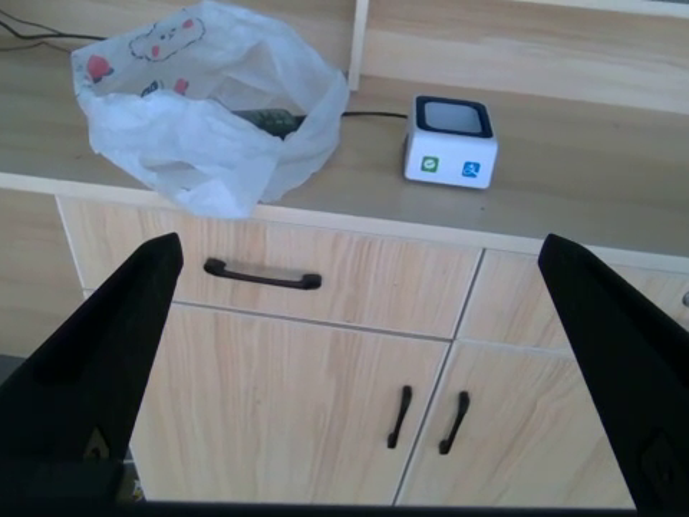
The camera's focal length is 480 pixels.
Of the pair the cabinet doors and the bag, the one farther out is the cabinet doors.
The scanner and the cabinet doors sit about 14.0 inches from each other.
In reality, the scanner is 3.7 inches wide.
